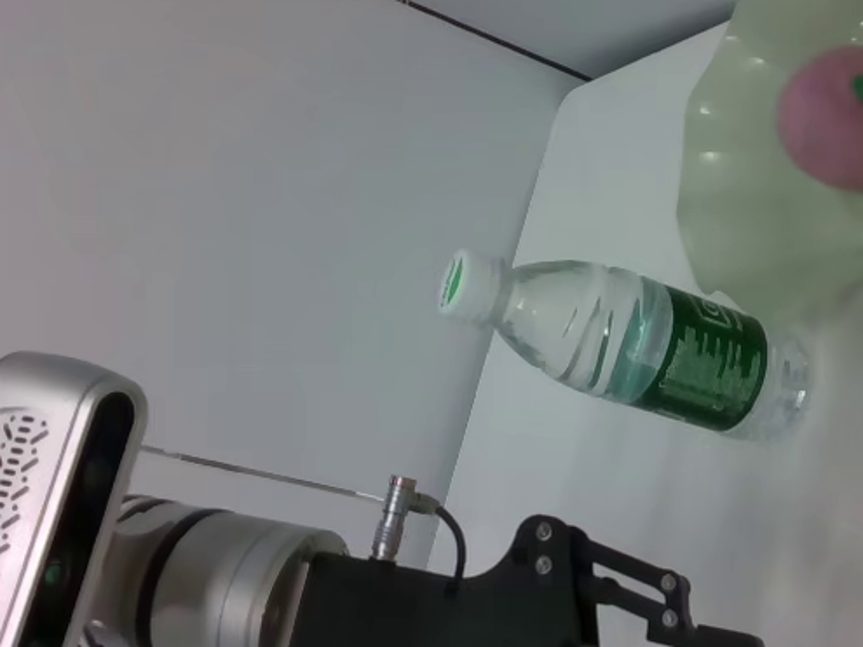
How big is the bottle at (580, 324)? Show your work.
Real size ≈ 17.8 cm
Endpoints: (444, 284), (806, 391)
Size in pixels = √((806 - 444)² + (391 - 284)²) = 377 px
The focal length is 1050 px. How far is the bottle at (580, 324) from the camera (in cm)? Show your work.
Distance = focal length × real size / size in pixels = 1050 × 17.8 / 377 = 49.6 cm
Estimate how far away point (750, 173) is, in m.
0.544
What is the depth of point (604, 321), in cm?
45.9
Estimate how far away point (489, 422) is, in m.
0.843
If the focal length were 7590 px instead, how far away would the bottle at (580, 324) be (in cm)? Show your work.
Distance = focal length × real size / size in pixels = 7590 × 17.8 / 377 = 358.4 cm
